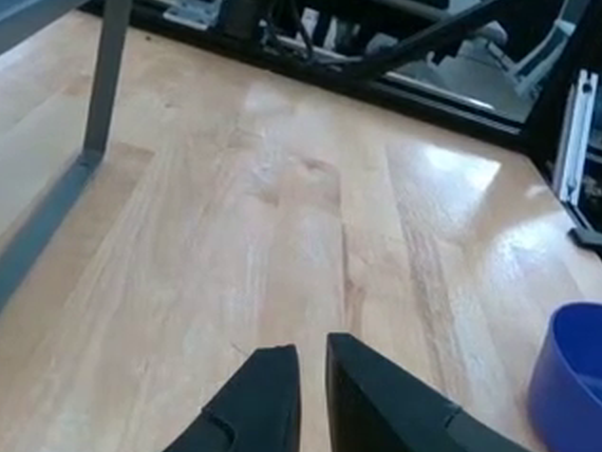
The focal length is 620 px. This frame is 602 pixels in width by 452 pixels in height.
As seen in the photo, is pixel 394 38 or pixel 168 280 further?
pixel 394 38

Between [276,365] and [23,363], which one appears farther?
[23,363]

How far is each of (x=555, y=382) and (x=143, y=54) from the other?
1.626ft

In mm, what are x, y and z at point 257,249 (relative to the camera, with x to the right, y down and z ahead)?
(-29, 15, 389)

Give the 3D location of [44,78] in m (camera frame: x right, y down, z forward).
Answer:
(-0.213, -0.122, 0.496)

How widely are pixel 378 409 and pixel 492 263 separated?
432 millimetres

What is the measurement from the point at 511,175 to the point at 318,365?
1.443 feet

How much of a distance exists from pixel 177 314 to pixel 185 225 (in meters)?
0.085

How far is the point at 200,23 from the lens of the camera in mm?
707

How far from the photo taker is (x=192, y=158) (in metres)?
0.463

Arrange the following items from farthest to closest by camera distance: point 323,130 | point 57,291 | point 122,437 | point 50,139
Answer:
point 323,130
point 50,139
point 57,291
point 122,437

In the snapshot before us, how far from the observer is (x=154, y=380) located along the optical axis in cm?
27.2

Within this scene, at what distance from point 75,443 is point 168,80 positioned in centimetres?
41.5

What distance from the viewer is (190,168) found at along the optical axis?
45.1 cm

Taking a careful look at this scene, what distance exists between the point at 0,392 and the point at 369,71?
1.912ft

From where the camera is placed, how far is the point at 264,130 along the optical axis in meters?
0.558

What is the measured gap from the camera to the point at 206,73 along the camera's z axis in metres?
0.635

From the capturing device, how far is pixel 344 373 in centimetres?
9.0

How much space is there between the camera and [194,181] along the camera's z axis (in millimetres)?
436

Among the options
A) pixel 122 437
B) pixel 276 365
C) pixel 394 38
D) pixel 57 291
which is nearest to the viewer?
pixel 276 365

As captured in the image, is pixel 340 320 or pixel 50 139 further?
pixel 50 139

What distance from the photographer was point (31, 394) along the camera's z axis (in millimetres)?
240

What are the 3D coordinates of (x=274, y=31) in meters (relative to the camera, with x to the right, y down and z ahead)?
(-0.032, -0.222, 0.711)
